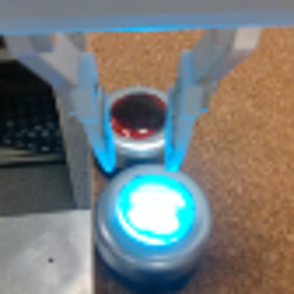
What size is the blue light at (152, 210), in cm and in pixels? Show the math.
Real size ≈ 4.3 cm
Edges: (117, 210), (194, 210)
Apparent size = 194 − 117 = 77 px
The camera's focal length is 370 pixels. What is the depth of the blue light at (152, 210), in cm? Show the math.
Depth = focal length × real size / apparent size = 370 × 4.3 / 77 = 20.7 cm
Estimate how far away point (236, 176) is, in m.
0.274
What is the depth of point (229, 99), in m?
0.327
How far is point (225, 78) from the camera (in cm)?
34.6
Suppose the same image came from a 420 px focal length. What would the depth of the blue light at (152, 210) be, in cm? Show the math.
Depth = focal length × real size / apparent size = 420 × 4.3 / 77 = 23.5 cm
